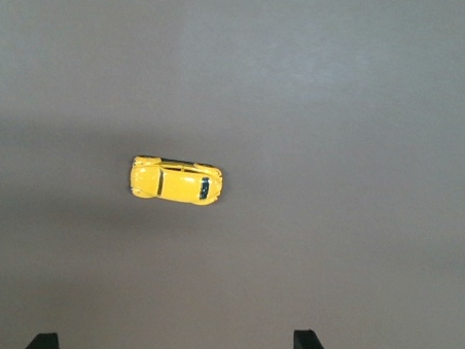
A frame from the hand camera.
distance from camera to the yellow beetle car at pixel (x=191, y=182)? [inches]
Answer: The depth is 17.1 in.
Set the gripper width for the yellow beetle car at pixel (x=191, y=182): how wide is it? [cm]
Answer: I'd estimate 4.5 cm.
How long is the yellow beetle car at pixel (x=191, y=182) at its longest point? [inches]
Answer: Maybe 4.0 in.
